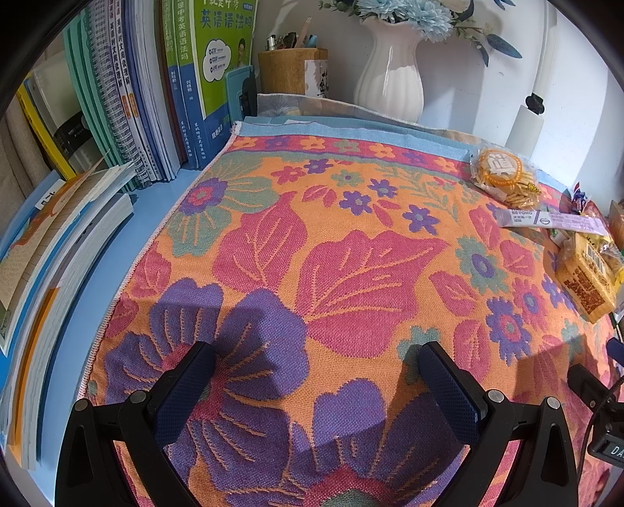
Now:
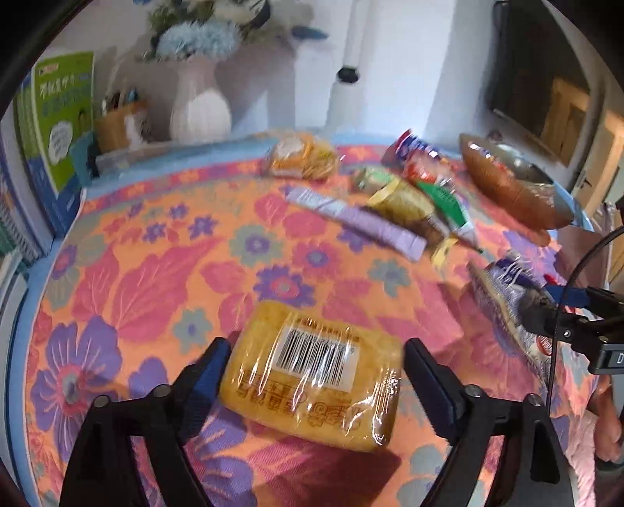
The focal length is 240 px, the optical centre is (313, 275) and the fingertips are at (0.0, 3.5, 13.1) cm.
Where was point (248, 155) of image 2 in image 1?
[445, 153]
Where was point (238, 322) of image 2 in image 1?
[471, 359]
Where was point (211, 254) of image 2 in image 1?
[440, 259]
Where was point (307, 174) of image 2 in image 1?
[509, 200]
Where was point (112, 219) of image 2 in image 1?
[282, 166]
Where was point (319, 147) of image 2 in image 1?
[528, 177]
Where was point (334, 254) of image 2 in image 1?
[542, 304]
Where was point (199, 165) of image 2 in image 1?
[393, 143]
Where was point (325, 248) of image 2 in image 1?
[535, 294]
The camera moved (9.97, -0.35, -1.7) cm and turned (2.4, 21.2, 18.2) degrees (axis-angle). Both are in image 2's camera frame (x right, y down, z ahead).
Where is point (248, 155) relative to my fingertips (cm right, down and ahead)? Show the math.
Match in image 1: (445, 153)
Lens distortion: too large to triangulate
Depth ~ 28.4 cm
Right of the camera ~ -8.7 cm
Down from the camera ~ -16.0 cm
Offset = (right, down, depth) - fingertips = (-8.7, -16.0, 28.4) - (0.0, 3.5, 13.1) = (-8.7, -19.5, 15.3) cm
Between the fingers? no
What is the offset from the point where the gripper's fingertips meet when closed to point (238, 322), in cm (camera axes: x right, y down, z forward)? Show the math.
Match in image 1: (471, 359)
Lens distortion: too large to triangulate
Depth ~ 14.3 cm
Right of the camera ~ -4.7 cm
Down from the camera ~ 3.0 cm
Offset = (right, down, depth) - fingertips = (-4.7, 3.0, 14.3) - (0.0, 3.5, 13.1) = (-4.7, -0.5, 1.2) cm
Between the fingers? maybe
